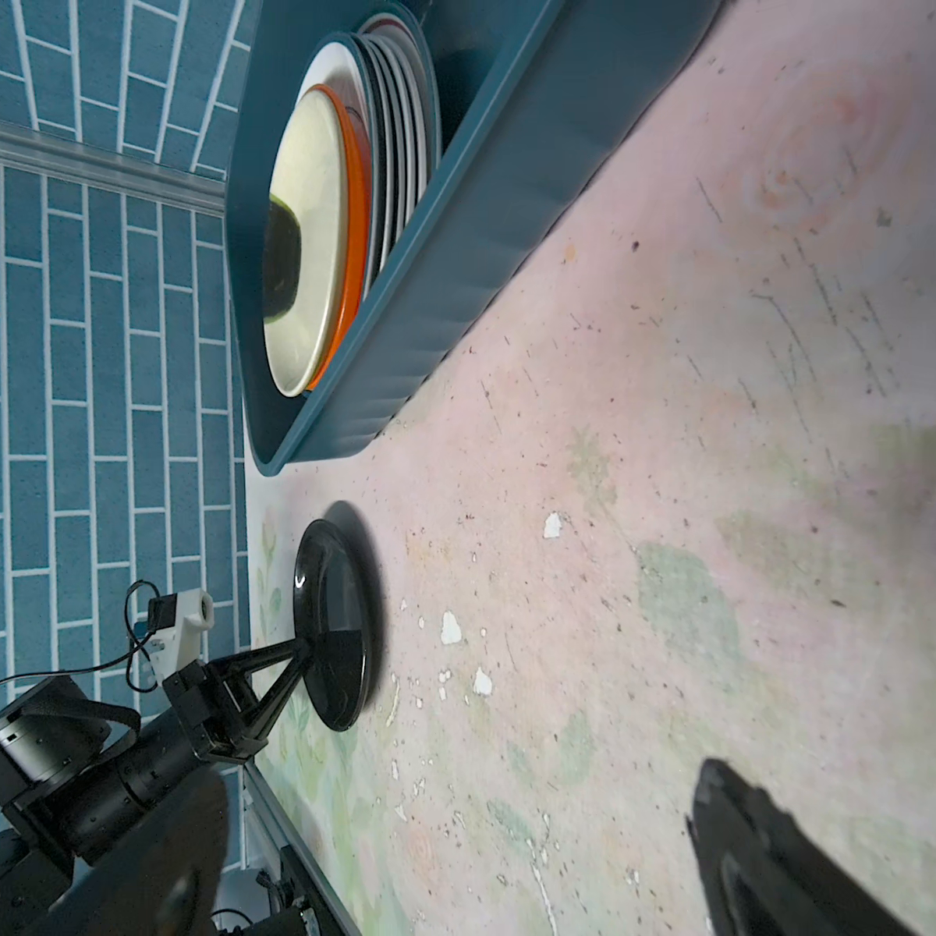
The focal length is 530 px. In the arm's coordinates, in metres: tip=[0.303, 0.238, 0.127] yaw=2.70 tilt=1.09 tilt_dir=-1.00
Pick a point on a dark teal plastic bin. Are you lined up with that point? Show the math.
Dark teal plastic bin: at (554, 72)
Spot straight below the gripper: (773, 677)
Gap right in the image ≈ -0.022 m
Gap up in the image ≈ 0.157 m
Image right, in the arm's axes = (cos(yaw), sin(yaw)) = (cos(2.70), sin(2.70)) = (-0.904, 0.427)
Image up, in the arm's axes = (-sin(yaw), cos(yaw)) = (-0.427, -0.904)
Move = gap right × image right + gap up × image up = -0.022 × (-0.904, 0.427) + 0.157 × (-0.427, -0.904) = (-0.047, -0.151) m
New position = tip + move = (0.303, 0.238) + (-0.047, -0.151) = (0.256, 0.087) m
Length of the move = √((-0.047)² + (-0.151)²) = 0.158 m
Lined up (within 0.02 m)? 0.158 ≥ 0.02, so no
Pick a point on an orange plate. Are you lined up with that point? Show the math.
Orange plate: at (356, 141)
Spot straight below the gripper: (773, 677)
Gap right in the image ≈ -0.155 m
Gap up in the image ≈ 0.211 m
Image right, in the arm's axes = (cos(yaw), sin(yaw)) = (cos(2.70), sin(2.70)) = (-0.904, 0.427)
Image up, in the arm's axes = (-sin(yaw), cos(yaw)) = (-0.427, -0.904)
Move = gap right × image right + gap up × image up = -0.155 × (-0.904, 0.427) + 0.211 × (-0.427, -0.904) = (0.050, -0.257) m
New position = tip + move = (0.303, 0.238) + (0.050, -0.257) = (0.353, -0.019) m
Length of the move = √(0.050² + (-0.257)²) = 0.262 m
Lined up (within 0.02 m)? 0.262 ≥ 0.02, so no
